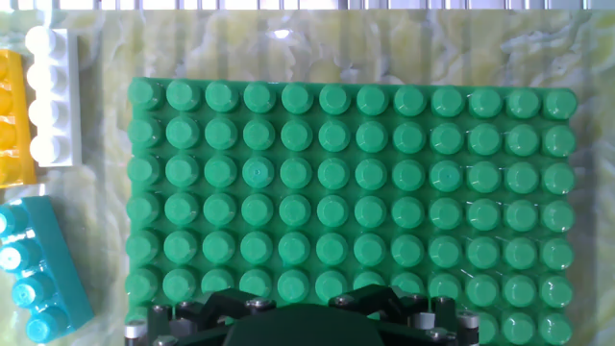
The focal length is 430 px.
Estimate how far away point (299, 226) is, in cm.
37.0
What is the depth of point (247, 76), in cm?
42.6
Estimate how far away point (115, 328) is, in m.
0.422
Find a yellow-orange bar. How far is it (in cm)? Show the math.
Location: (15, 159)
Edges: (18, 55), (18, 184)
Span in the image = 184 - 55 = 129 px
Actual span: about 12.4 cm
Depth = focal length * actual span / span in the image = 430 * 12.4 / 129 = 41.3 cm
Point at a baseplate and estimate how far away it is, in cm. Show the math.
Location: (321, 188)
Edges: (127, 206), (573, 217)
Span in the image = sqrt((573 - 127)^2 + (217 - 206)^2) = 446 px
Actual span: about 37.4 cm
Depth = focal length * actual span / span in the image = 430 * 37.4 / 446 = 36.1 cm
